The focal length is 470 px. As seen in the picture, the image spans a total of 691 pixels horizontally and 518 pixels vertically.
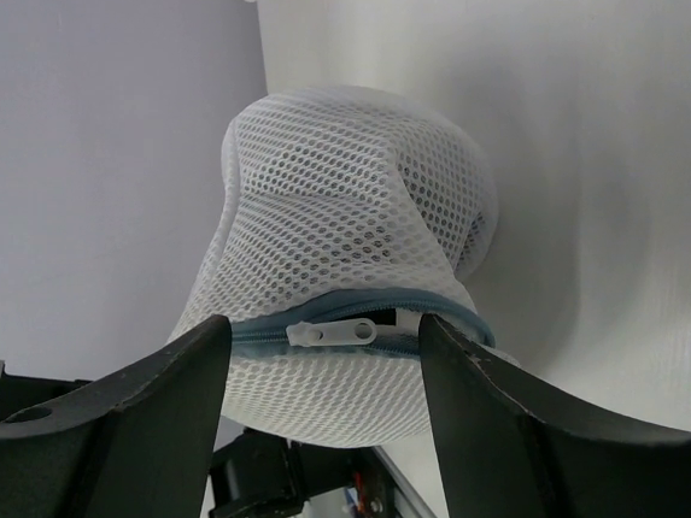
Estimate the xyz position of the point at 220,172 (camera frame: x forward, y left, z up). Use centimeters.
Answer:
(71.7, 19.2, 13.2)

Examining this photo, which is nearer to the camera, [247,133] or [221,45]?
[247,133]

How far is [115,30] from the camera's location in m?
0.630

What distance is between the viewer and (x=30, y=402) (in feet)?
0.781

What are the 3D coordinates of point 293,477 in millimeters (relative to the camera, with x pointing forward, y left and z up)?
(478, 53, -223)

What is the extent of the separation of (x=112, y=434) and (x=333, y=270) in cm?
9.4

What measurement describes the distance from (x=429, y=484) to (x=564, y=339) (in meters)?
0.212

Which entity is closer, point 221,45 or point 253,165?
point 253,165

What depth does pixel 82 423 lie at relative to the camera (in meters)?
0.065

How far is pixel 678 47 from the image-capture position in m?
0.144

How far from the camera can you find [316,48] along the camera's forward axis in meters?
0.440

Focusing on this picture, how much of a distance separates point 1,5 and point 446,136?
67.1cm

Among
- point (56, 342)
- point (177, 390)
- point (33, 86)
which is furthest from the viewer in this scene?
point (56, 342)

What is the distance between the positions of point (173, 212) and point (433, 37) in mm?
541

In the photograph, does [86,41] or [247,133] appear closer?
[247,133]

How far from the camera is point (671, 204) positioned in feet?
0.503

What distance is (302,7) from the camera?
45.7 cm

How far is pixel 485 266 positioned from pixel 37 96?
64.2cm

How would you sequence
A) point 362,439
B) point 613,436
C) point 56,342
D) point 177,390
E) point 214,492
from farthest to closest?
point 56,342 > point 214,492 > point 362,439 > point 177,390 > point 613,436

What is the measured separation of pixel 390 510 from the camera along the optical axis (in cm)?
44.1

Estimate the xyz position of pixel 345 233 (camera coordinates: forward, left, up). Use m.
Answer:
(0.160, 0.000, 0.009)

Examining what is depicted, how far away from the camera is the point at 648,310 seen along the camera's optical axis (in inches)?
6.58

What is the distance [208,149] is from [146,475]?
678 millimetres
